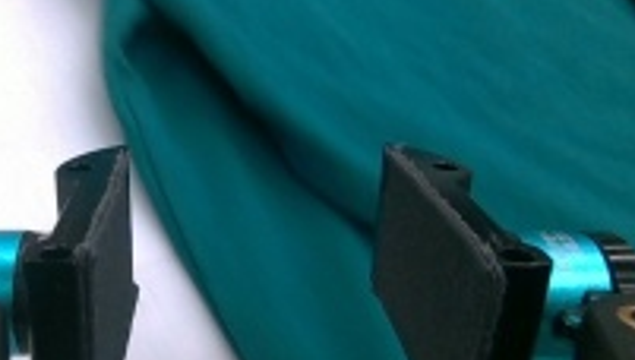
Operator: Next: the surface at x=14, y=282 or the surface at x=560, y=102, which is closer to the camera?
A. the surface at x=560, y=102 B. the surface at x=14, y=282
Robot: B
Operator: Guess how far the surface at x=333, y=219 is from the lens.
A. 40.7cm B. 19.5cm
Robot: B
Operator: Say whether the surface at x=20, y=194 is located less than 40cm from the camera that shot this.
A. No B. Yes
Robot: B
